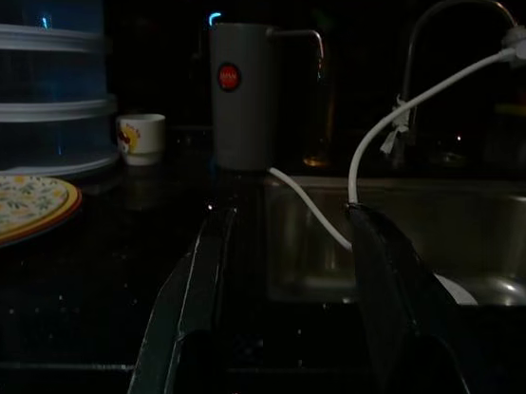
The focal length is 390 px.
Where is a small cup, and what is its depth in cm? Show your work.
Pixel: (141, 133)
Opposite edges: (118, 140), (163, 140)
Apparent span = 163 − 118 = 45 px
Physical span ≈ 7.7 cm
Distance from the camera = focal length × physical span / apparent span = 390 × 7.7 / 45 = 66.7 cm
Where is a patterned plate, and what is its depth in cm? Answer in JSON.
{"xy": [0, 207], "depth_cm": 42.2}
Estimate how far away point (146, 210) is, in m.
0.477
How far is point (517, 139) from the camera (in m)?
0.709
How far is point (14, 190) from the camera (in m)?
0.475
